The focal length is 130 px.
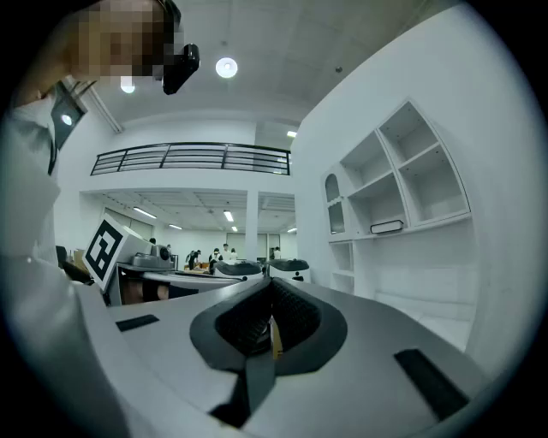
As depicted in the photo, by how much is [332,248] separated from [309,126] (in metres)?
2.146

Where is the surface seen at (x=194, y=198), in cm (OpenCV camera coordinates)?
(-215.3, -49.4, 321.9)

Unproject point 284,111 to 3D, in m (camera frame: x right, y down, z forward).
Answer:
(0.287, -2.760, 2.851)

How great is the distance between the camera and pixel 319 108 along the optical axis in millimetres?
1617

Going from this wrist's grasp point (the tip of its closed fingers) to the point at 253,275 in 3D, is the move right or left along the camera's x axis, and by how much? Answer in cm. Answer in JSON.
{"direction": "left", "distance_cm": 22.0}

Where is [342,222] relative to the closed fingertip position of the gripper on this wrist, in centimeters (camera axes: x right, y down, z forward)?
(53.2, -0.8, 81.3)

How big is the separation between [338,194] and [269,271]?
131.1 cm

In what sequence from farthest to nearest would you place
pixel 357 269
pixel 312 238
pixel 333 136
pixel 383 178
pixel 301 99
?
pixel 301 99 > pixel 312 238 > pixel 333 136 > pixel 357 269 > pixel 383 178

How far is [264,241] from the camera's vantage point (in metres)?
5.227

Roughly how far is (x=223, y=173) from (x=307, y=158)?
171.4 cm

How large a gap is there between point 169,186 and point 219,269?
2296mm

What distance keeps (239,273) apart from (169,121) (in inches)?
180.78

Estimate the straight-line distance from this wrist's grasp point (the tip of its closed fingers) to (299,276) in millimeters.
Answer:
1612

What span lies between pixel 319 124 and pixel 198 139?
3.055 meters

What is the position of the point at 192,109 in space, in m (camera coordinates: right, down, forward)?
(-2.181, -2.873, 2.547)

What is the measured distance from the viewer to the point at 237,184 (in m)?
2.551

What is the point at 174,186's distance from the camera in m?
2.338

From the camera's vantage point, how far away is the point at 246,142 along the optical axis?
3.101 m

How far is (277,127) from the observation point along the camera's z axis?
3362 mm

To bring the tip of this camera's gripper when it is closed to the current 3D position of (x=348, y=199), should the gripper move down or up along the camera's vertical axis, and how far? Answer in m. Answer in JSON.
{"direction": "up", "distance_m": 0.182}

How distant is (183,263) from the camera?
524.5 cm

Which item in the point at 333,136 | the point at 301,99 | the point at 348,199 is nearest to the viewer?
the point at 348,199

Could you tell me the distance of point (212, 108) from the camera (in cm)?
262.4

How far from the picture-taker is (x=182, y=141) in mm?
2813

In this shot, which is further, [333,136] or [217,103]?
[217,103]

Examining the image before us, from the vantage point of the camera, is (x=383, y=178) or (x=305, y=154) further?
(x=305, y=154)

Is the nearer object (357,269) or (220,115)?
(357,269)
